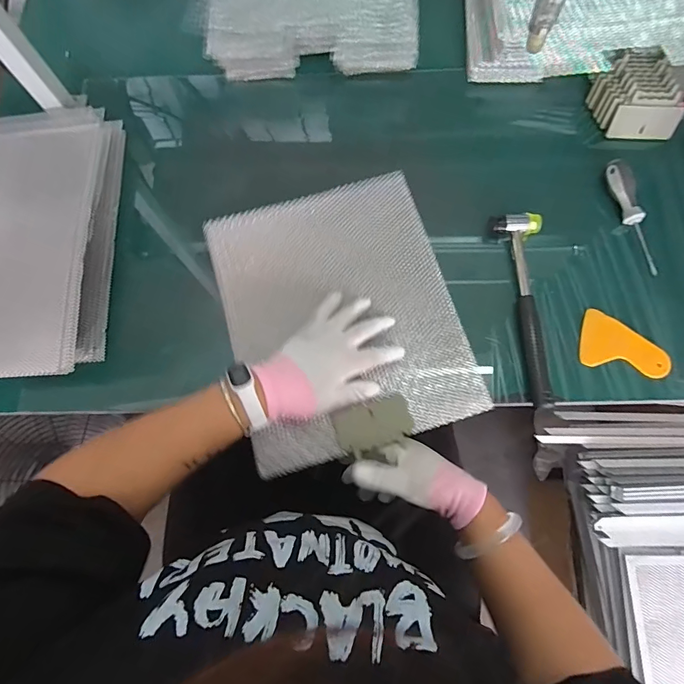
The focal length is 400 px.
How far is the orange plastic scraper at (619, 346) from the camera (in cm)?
47.8
